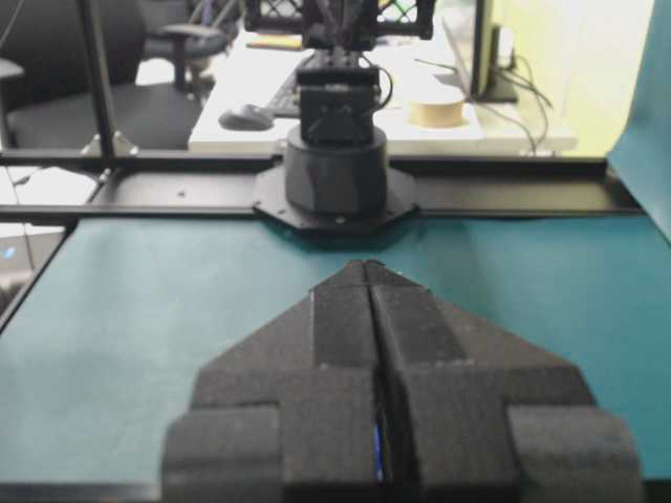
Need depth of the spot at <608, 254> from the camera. Along the camera's viewing axis, the spot at <608, 254> is 624 millimetres out.
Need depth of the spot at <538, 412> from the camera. Along the camera's viewing axis, the spot at <538, 412> is 79 millimetres out.
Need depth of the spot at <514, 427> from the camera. Along the camera's viewing axis, the spot at <514, 427> is 79 millimetres out.
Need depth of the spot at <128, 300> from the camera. Along the camera's viewing axis, the spot at <128, 300> is 567 millimetres out.
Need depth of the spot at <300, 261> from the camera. Along the camera's viewing axis, the spot at <300, 261> is 617 millimetres out.
